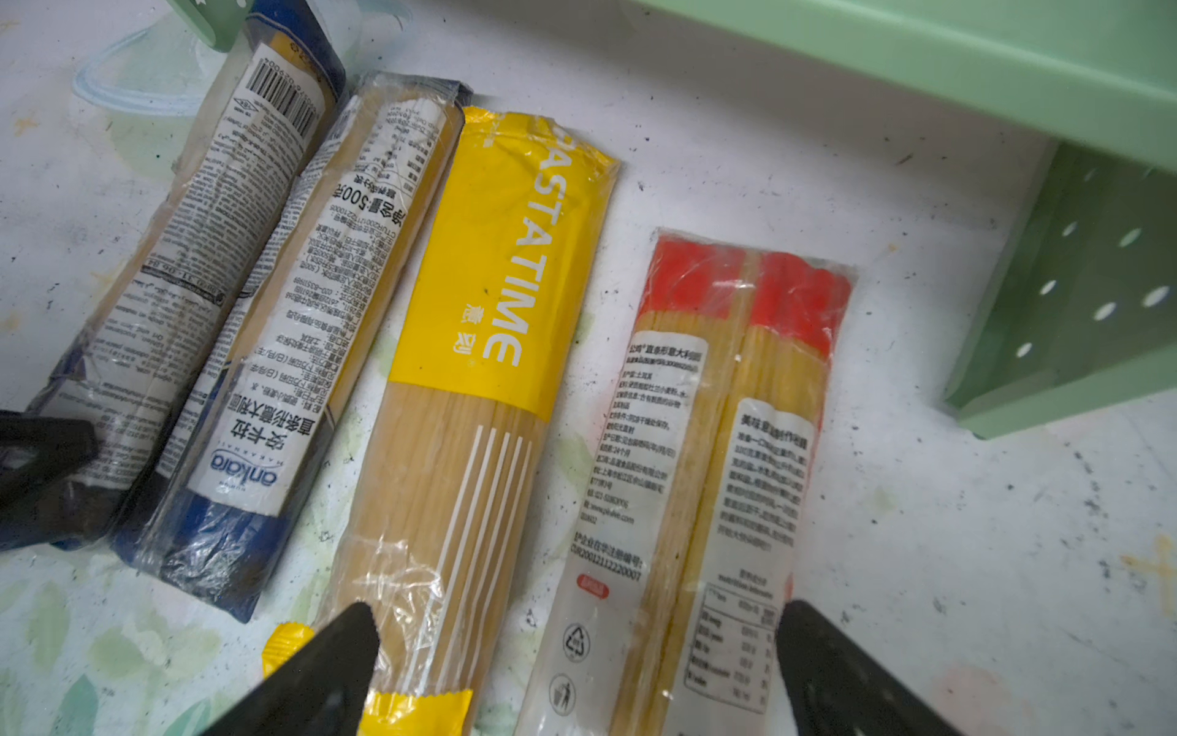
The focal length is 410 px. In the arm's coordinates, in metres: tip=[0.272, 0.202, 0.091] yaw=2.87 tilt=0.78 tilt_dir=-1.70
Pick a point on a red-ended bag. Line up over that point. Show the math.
Red-ended bag: at (713, 447)
Spot straight below the gripper: (595, 591)
Offset right in the picture ≈ 0.044 m
Offset up in the picture ≈ 0.046 m
Picture right, in the arm's axes = (cos(yaw), sin(yaw)) = (cos(2.87), sin(2.87)) = (-0.963, 0.268)
Picture up, in the arm's axes = (-sin(yaw), cos(yaw)) = (-0.268, -0.963)
Move = offset right × picture right + offset up × picture up = 0.044 × (-0.963, 0.268) + 0.046 × (-0.268, -0.963) = (-0.055, -0.033) m
New position = tip + move = (0.272, 0.202) + (-0.055, -0.033) = (0.217, 0.169) m
Distance to move = √((-0.055)² + (-0.033)²) = 0.064 m
Lined up before the move (within 0.02 m)? 0.064 ≥ 0.02, so no
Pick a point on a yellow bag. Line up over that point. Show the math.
Yellow bag: at (485, 319)
Spot straight below the gripper: (595, 591)
Offset right in the picture ≈ -0.046 m
Offset up in the picture ≈ 0.100 m
Picture right, in the arm's axes = (cos(yaw), sin(yaw)) = (cos(2.87), sin(2.87)) = (-0.963, 0.268)
Picture up, in the arm's axes = (-sin(yaw), cos(yaw)) = (-0.268, -0.963)
Move = offset right × picture right + offset up × picture up = -0.046 × (-0.963, 0.268) + 0.100 × (-0.268, -0.963) = (0.017, -0.109) m
New position = tip + move = (0.272, 0.202) + (0.017, -0.109) = (0.289, 0.093) m
Distance to move = √(0.017² + (-0.109)²) = 0.110 m
Lined up before the move (within 0.02 m)? 0.110 ≥ 0.02, so no
